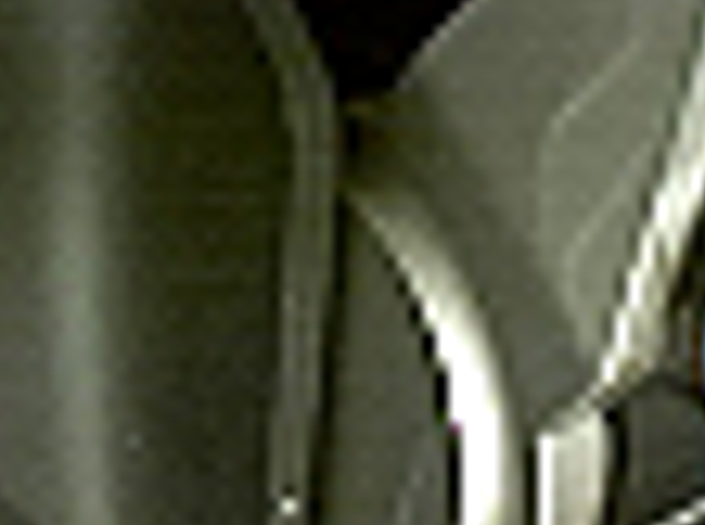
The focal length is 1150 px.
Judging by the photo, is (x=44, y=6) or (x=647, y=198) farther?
(x=44, y=6)

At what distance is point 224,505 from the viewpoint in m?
0.27

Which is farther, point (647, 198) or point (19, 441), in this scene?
point (19, 441)

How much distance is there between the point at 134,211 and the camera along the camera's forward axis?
25.0 cm

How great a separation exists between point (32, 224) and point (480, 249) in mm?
93

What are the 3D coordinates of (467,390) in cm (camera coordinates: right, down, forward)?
(2.3, 2.5, 22.5)

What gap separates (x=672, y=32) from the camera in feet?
0.61

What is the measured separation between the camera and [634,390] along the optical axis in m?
0.23

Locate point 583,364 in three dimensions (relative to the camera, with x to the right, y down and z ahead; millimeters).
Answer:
(43, 19, 211)

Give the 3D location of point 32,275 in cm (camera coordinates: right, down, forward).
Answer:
(-6.6, 0.2, 25.2)

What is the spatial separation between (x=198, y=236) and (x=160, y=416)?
4.8 cm

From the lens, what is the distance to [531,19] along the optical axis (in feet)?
0.68

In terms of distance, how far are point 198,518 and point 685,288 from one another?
0.13 m

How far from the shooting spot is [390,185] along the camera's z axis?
23.7 cm

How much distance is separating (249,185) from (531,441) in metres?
0.07

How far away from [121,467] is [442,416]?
0.09 meters

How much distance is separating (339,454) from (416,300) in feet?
0.18

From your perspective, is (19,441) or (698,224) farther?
(19,441)

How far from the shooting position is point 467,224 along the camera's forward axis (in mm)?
226

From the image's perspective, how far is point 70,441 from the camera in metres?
0.27

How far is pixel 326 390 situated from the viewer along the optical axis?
0.27m
